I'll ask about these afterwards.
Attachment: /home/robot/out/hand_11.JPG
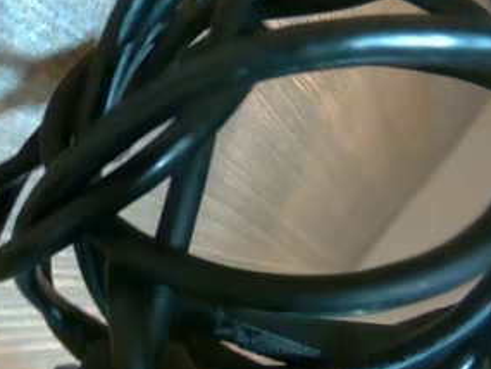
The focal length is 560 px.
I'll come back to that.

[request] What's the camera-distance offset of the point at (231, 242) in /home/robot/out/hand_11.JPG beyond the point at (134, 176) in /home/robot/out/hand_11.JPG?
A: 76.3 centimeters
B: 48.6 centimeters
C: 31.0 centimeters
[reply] C
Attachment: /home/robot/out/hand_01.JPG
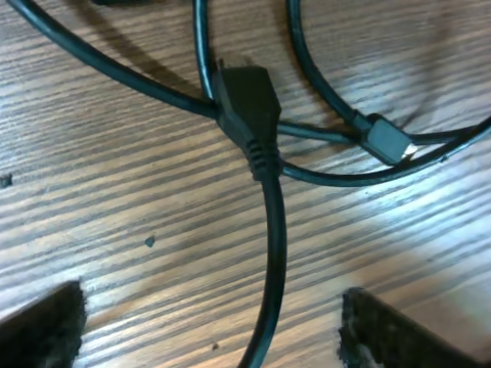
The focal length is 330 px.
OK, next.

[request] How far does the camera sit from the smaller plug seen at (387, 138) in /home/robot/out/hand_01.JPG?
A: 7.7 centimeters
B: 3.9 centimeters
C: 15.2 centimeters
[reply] C
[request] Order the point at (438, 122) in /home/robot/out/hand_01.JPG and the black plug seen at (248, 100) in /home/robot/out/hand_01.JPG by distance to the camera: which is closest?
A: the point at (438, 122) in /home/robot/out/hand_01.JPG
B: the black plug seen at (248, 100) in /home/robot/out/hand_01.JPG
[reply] B
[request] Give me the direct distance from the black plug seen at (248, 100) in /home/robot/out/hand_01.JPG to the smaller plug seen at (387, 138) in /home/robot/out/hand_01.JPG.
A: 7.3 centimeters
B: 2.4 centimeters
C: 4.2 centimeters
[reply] A
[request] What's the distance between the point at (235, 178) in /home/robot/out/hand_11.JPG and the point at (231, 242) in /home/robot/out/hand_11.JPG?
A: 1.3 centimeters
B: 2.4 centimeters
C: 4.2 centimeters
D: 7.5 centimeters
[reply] D
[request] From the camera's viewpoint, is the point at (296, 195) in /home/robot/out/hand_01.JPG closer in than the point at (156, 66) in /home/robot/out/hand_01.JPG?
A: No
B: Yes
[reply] A
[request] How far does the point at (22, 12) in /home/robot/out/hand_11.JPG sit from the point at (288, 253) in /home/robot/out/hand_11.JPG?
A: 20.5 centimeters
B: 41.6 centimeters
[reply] B
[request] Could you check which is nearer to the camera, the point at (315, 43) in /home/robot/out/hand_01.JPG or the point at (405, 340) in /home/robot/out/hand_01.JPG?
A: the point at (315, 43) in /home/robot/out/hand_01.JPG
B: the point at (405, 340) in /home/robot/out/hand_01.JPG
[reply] B
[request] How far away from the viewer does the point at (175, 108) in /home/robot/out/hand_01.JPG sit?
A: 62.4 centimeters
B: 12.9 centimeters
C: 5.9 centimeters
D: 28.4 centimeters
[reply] B
